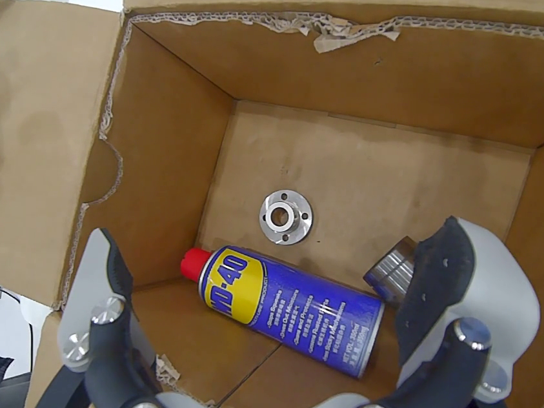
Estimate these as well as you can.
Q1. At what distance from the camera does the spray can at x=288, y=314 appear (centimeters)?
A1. ~25.4 centimeters

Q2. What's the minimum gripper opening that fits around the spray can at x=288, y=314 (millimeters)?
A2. ~62 millimeters

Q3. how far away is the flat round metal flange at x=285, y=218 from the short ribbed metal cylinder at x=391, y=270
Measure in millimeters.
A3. ~124 millimeters

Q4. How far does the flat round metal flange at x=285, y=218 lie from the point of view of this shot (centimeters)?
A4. ~32.5 centimeters

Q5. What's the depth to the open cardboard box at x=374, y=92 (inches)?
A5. ~8.8 inches

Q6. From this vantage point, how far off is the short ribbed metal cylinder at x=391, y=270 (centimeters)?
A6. ~24.1 centimeters

